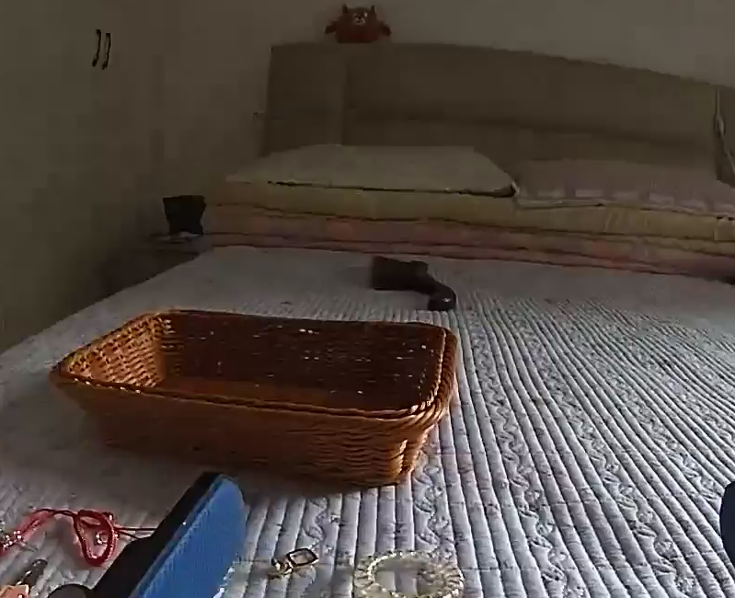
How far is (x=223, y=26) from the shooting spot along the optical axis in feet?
6.28

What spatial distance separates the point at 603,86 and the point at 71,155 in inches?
69.13

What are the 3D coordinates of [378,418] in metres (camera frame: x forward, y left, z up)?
(0.312, -0.005, -0.066)

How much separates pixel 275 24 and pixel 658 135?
56.27 inches

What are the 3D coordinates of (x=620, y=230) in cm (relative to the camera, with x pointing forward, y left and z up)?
(124.1, -59.4, 16.7)

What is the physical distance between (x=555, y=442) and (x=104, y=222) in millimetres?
1817

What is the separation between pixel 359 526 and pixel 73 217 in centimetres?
170.7

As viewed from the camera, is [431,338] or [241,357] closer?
[431,338]

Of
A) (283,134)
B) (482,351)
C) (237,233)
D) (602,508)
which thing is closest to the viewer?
(602,508)

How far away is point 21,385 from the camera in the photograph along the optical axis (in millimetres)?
409

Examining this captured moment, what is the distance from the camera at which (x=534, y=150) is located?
70.18 inches

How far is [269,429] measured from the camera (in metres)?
0.34

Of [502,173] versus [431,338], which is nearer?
[431,338]

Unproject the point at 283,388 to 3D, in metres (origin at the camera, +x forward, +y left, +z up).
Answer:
(0.490, 0.075, -0.077)

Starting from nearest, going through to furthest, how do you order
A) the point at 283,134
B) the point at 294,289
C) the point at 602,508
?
the point at 602,508 < the point at 294,289 < the point at 283,134

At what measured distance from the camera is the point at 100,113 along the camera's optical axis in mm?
1689

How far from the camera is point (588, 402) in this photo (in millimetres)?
479

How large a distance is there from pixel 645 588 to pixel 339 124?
175.0cm

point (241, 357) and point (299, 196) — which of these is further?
point (299, 196)

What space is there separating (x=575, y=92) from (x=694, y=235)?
0.73m

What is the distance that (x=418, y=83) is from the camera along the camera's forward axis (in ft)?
5.75

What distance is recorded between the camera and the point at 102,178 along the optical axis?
5.862ft

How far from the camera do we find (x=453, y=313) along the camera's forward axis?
27.66 inches
